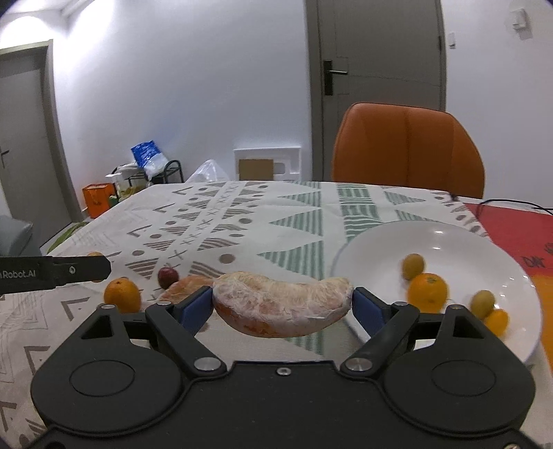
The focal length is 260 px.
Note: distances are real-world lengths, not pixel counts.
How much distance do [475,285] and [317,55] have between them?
1592 millimetres

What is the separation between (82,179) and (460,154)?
3.11 metres

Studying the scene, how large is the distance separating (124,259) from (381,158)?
0.66 metres

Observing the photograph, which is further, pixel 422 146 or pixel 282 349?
pixel 422 146

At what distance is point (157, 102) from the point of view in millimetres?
1647

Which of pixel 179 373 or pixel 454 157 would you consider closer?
pixel 179 373

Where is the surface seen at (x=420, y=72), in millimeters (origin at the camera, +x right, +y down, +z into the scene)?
(856, -982, 1240)

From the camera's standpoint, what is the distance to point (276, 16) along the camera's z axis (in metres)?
1.23

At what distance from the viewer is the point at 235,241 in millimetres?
315

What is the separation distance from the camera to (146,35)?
1365mm

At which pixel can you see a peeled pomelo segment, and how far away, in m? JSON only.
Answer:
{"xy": [281, 307], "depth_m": 0.116}

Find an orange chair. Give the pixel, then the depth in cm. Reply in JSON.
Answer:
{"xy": [407, 151], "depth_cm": 68.2}

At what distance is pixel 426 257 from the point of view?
25.4 cm

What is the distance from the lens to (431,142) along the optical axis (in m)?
0.65

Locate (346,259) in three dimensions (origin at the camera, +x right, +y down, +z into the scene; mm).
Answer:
(57, 28, 231)

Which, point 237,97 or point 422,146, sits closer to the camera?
point 422,146

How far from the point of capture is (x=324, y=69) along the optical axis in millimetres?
1373

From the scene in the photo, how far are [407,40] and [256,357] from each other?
178.8 cm

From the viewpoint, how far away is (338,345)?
0.19 meters

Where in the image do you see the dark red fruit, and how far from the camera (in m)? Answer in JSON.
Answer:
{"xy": [168, 276], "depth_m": 0.249}
